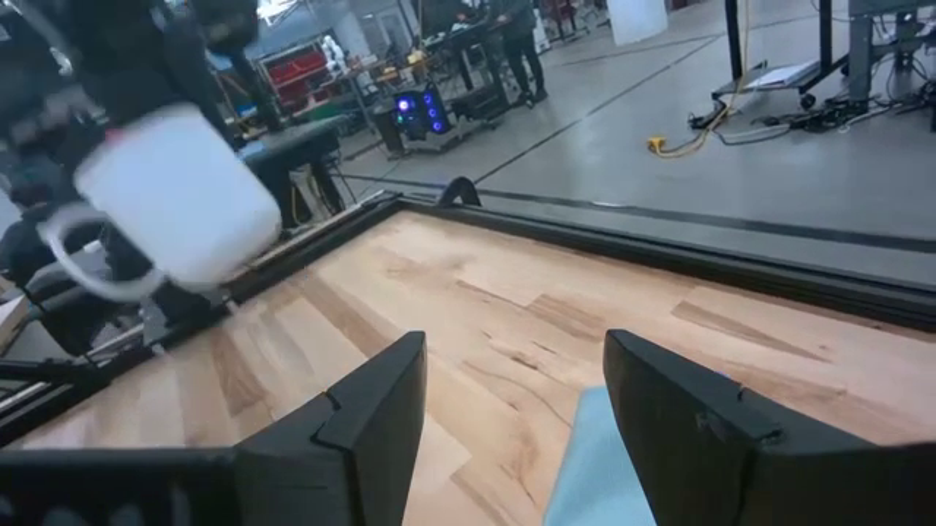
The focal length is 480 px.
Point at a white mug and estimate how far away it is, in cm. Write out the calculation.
Position in the image: (167, 158)
Endpoints: (97, 147), (212, 285)
Span in the image = √((212 − 97)² + (285 − 147)²) = 180 px
True span ≈ 10.3 cm
Distance = focal length × true span ÷ span in the image = 480 × 10.3 ÷ 180 = 27.5 cm
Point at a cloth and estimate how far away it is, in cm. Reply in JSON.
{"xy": [600, 498], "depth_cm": 24.1}
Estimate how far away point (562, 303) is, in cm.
42.3
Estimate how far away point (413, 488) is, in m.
0.306
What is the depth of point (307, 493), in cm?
4.8
